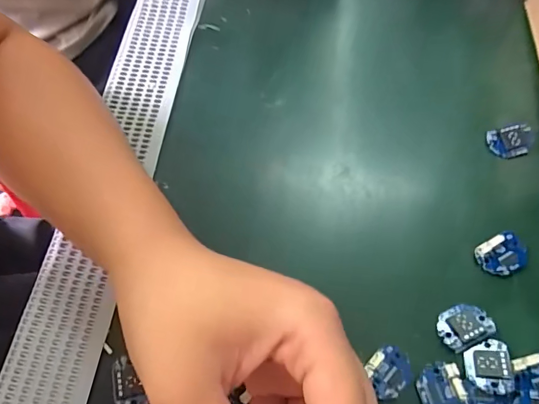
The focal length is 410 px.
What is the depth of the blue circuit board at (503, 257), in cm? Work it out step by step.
Opposite edges: (481, 270), (524, 246)
Actual size ≈ 2.9 cm
Size in pixels = √((524 − 481)² + (270 − 246)²) = 49 px
Depth = focal length × actual size ÷ size in pixels = 410 × 2.9 ÷ 49 = 24.3 cm
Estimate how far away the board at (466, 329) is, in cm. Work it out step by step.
Opposite edges: (440, 341), (491, 317)
Actual size ≈ 3.1 cm
Size in pixels = √((491 − 440)² + (341 − 317)²) = 56 px
Depth = focal length × actual size ÷ size in pixels = 410 × 3.1 ÷ 56 = 22.7 cm
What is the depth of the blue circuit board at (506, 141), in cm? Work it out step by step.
Opposite edges: (485, 141), (533, 141)
Actual size ≈ 3.2 cm
Size in pixels = 533 − 485 = 48 px
Depth = focal length × actual size ÷ size in pixels = 410 × 3.2 ÷ 48 = 27.3 cm
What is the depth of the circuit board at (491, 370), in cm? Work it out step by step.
Opposite edges: (490, 338), (490, 394)
Actual size ≈ 2.9 cm
Size in pixels = 394 − 338 = 56 px
Depth = focal length × actual size ÷ size in pixels = 410 × 2.9 ÷ 56 = 21.2 cm
